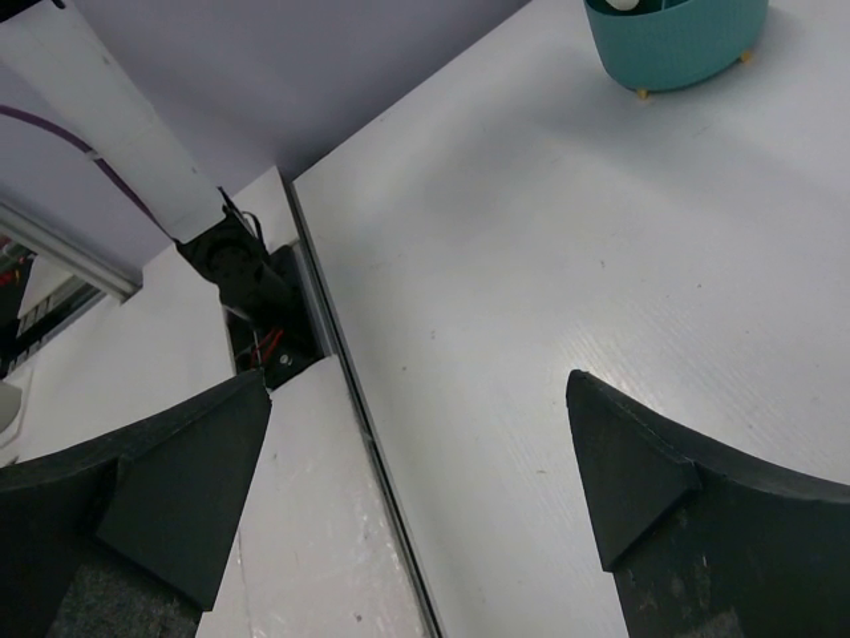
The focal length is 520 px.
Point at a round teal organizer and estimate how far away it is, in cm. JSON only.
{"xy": [666, 45], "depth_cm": 43.8}
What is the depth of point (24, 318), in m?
0.968
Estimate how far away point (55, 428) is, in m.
0.707
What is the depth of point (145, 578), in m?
0.087
